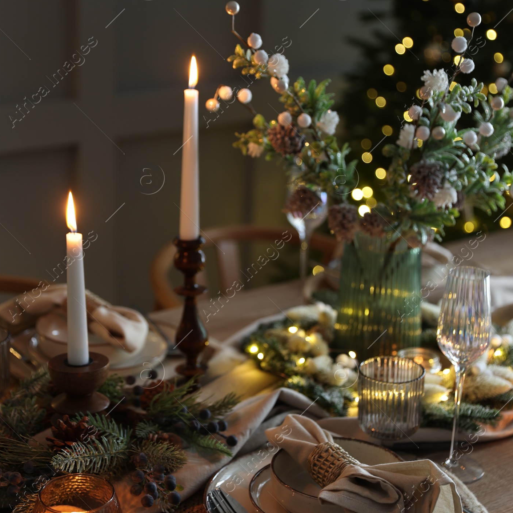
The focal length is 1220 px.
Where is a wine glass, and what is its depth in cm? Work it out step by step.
Position in the image: (465, 343)
Opposite edges: (461, 480), (467, 267)
Size in the image = √((467 - 461)² + (480 - 267)²) = 213 px
Actual size ≈ 24.5 cm
Depth = focal length · actual size / size in the image = 1220 · 24.5 / 213 = 140.3 cm
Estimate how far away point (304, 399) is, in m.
1.508
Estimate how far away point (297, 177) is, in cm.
162.3
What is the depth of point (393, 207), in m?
1.584
